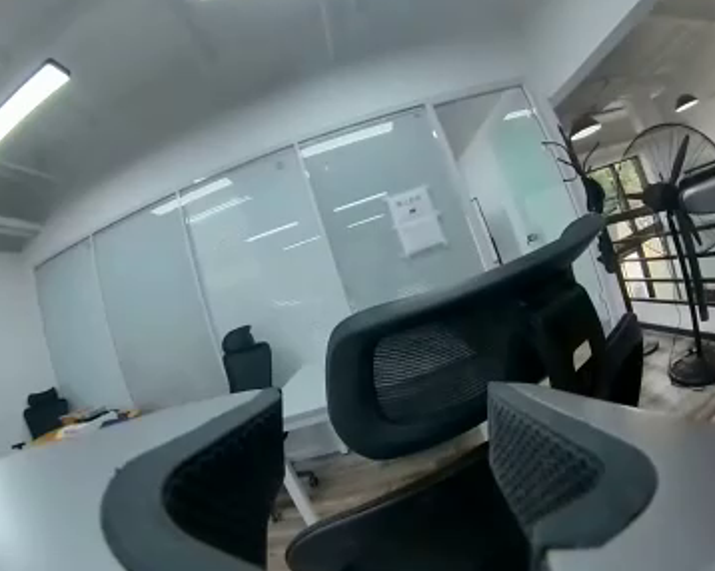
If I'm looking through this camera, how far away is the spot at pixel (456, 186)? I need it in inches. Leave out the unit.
82

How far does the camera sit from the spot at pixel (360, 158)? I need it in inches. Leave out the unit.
85

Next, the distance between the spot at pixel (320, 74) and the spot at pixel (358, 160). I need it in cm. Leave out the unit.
86

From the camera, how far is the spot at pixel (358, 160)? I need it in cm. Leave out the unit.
215

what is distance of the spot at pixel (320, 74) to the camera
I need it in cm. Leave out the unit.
214

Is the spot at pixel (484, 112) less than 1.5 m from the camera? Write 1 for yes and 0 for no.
0

